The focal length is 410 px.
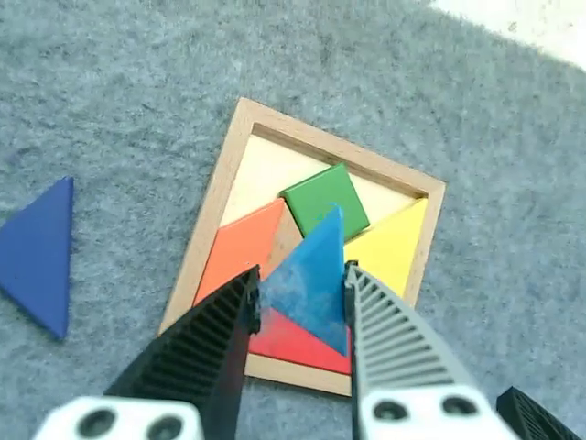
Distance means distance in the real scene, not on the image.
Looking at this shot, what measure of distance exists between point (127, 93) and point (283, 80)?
7.4 centimetres

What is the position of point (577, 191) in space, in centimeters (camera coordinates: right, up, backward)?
(18.4, 1.9, -26.9)

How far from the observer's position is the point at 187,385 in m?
0.084

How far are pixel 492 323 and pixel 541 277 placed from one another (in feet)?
0.153

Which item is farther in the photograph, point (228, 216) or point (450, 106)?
point (450, 106)

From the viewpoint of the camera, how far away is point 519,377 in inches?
9.69

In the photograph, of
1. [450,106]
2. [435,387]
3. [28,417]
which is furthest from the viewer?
[450,106]

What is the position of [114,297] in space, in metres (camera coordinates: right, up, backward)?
(-0.076, -0.033, -0.176)

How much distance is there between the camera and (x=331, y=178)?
20.2cm

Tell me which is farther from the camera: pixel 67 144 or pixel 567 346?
pixel 567 346

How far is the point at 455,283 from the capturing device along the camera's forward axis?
0.766ft

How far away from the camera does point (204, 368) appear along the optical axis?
0.293ft

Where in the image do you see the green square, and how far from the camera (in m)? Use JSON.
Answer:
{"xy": [325, 197], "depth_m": 0.200}

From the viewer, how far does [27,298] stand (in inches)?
6.21

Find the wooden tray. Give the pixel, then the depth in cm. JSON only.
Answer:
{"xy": [202, 229], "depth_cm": 18.2}

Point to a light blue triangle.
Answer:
(312, 291)

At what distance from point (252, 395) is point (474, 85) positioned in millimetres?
212

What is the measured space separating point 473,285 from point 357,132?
0.110 metres

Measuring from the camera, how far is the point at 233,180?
0.621 ft

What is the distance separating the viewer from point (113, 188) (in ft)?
0.584
